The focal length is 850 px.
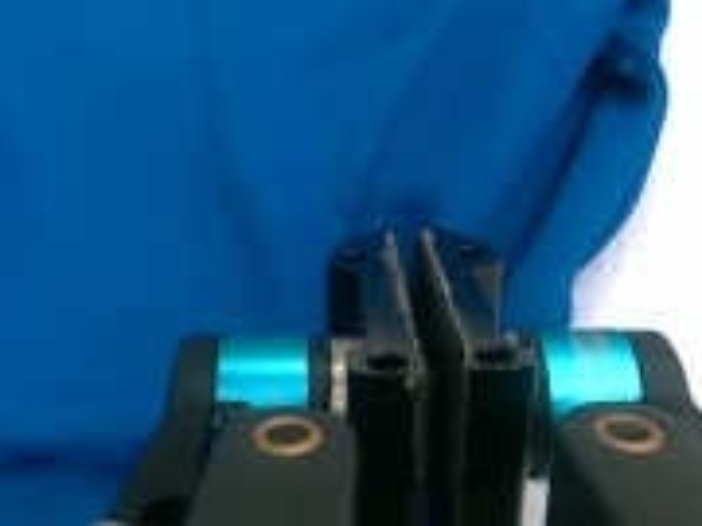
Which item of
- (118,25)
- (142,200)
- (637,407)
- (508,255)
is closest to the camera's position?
(637,407)

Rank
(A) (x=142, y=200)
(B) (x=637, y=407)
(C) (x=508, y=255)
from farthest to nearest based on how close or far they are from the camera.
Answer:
(A) (x=142, y=200) → (C) (x=508, y=255) → (B) (x=637, y=407)

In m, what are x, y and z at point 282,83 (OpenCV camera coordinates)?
(-0.012, -0.032, 0.151)

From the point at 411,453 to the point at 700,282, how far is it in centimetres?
6.9

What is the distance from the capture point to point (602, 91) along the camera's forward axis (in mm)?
135

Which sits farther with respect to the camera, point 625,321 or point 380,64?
point 380,64

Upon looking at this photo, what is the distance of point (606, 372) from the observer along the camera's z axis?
85mm

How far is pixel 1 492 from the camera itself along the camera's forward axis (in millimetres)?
112

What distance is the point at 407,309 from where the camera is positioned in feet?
0.30

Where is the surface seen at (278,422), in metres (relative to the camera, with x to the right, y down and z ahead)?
(-0.006, 0.014, 0.073)

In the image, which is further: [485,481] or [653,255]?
[653,255]

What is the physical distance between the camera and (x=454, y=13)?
15.0cm

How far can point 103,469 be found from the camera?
111 mm

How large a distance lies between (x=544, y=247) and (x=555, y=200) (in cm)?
1.0

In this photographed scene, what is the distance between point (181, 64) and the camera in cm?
16.1

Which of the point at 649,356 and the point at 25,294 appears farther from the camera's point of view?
the point at 25,294

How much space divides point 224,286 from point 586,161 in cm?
5.6

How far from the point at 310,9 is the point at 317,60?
15 millimetres

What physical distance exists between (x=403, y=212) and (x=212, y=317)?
0.03 meters

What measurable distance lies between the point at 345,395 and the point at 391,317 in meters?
0.01

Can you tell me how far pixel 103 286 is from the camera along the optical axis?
0.13 m

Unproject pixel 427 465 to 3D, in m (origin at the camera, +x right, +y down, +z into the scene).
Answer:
(0.008, 0.022, 0.090)

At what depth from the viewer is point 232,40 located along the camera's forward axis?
16.1 cm
